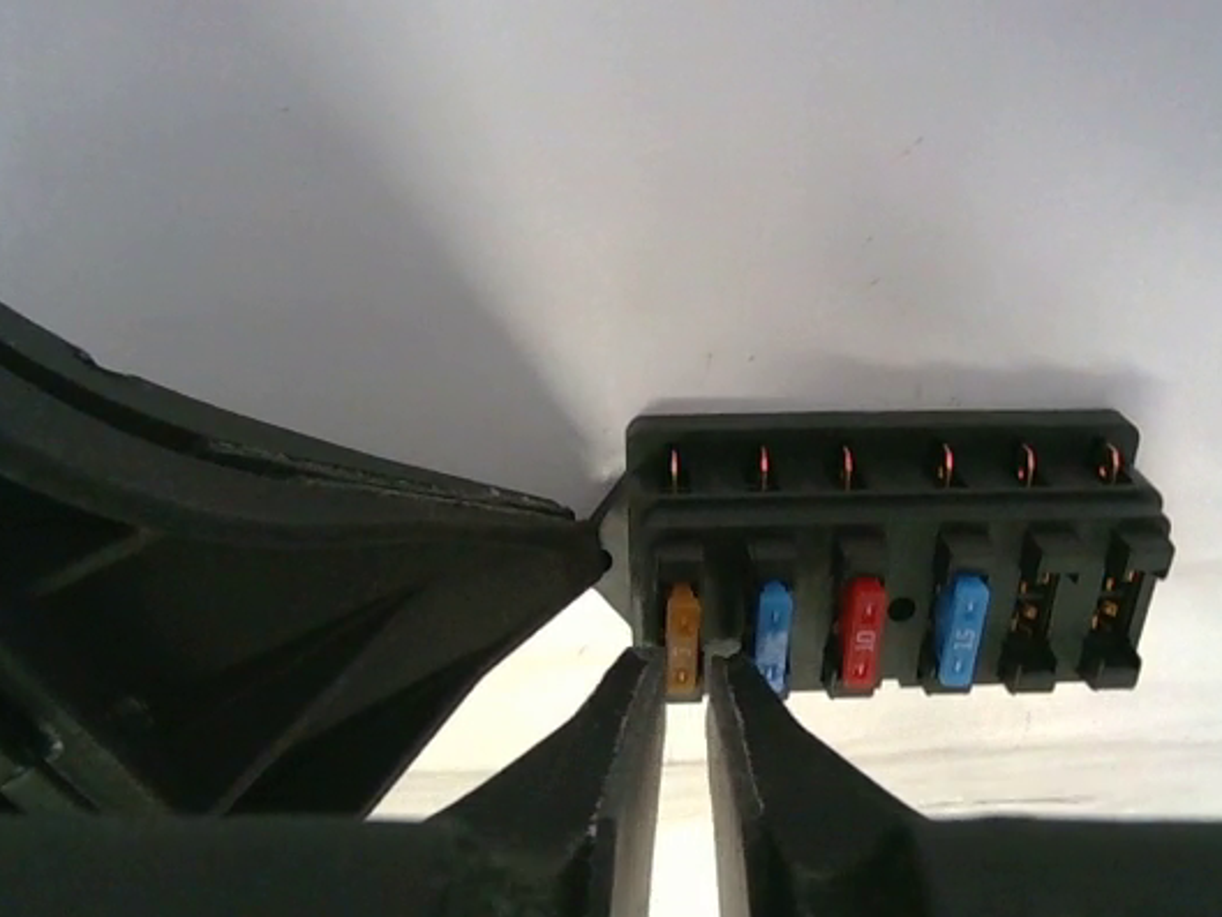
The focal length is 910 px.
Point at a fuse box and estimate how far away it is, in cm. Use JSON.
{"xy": [939, 553], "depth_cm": 14.8}
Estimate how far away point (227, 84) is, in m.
0.137
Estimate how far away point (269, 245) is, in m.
0.148
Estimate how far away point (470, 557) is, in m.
0.137
